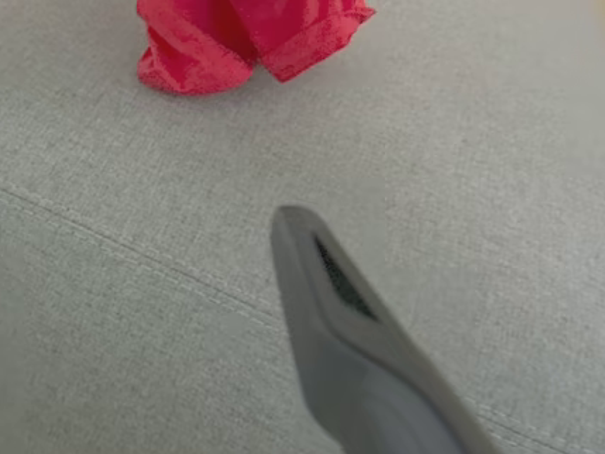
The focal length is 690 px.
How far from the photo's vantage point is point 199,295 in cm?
30.6

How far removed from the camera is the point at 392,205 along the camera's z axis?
355mm

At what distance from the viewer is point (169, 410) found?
311 millimetres

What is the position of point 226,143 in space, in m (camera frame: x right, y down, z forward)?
(-0.037, -0.042, 0.345)

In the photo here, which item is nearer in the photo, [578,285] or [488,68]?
[578,285]

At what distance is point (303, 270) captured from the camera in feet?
0.31

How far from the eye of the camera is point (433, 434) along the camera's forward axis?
74 millimetres

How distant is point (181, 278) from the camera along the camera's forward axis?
1.005ft

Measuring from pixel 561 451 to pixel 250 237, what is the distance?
154mm

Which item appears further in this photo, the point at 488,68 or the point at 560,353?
the point at 488,68

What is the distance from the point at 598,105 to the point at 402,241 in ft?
0.85

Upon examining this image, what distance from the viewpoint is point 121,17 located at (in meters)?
0.39

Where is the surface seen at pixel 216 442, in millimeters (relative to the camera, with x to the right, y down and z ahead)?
(-38, 95, 313)

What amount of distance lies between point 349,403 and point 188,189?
0.818 feet

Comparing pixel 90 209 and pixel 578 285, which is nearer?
pixel 90 209

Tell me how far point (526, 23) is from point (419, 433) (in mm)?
568

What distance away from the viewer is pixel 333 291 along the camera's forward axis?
0.09 metres
